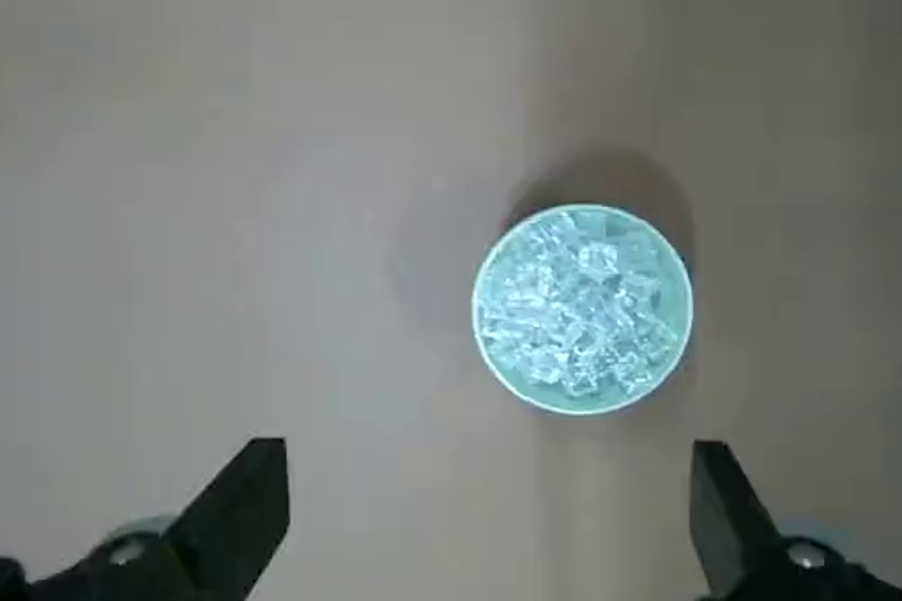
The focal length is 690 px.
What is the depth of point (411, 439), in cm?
49.0
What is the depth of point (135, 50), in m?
0.44
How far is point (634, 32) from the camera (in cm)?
44.0
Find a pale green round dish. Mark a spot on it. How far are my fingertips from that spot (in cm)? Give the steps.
Where the fingertips would meet: pixel (493, 451), depth ≈ 15.6 cm
Pale green round dish: pixel (671, 306), depth ≈ 43.2 cm
Forward = object depth - fingertip depth = 43.2 - 15.6 = 27.6 cm
Right of the fingertips ≈ 9.7 cm
Down from the fingertips ≈ -0.2 cm
Distance = √(forward² + right² + down²) = √(27.6² + 9.7² + (-0.2)²) = 29.3 cm
